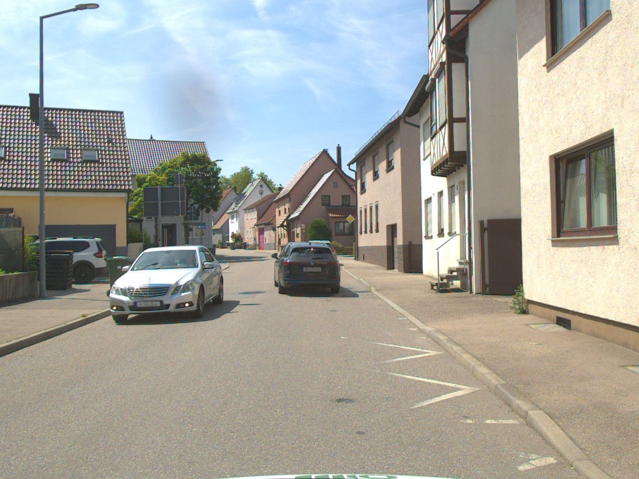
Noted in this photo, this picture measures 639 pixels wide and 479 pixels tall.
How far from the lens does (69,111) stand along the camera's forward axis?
3595cm

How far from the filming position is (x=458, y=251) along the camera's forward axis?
1920cm

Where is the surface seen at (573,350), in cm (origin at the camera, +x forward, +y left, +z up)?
(805, -315, -132)

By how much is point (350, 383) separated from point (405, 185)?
22.8m

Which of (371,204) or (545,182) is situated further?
(371,204)

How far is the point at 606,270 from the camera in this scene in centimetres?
880

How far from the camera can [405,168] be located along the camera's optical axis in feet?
95.7

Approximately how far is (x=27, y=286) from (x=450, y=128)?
11953mm

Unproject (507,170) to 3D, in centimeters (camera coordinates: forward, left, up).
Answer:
(1680, -488, 170)

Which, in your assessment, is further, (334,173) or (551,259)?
(334,173)

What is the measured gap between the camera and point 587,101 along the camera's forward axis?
927 centimetres

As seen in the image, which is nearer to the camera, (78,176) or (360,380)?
(360,380)

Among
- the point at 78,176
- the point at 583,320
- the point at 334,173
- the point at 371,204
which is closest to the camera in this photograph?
the point at 583,320

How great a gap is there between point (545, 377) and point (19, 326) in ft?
31.6

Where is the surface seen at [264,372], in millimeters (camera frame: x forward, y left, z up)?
(7503, 640, -1473)

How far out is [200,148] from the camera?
2301 inches

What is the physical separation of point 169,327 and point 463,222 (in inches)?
383

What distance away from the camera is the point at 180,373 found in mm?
7539

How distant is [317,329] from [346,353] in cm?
237

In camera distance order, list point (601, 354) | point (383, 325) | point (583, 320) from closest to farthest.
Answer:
1. point (601, 354)
2. point (583, 320)
3. point (383, 325)

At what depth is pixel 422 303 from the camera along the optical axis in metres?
15.0

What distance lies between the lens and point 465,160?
56.7 feet

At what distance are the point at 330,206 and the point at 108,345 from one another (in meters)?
56.0
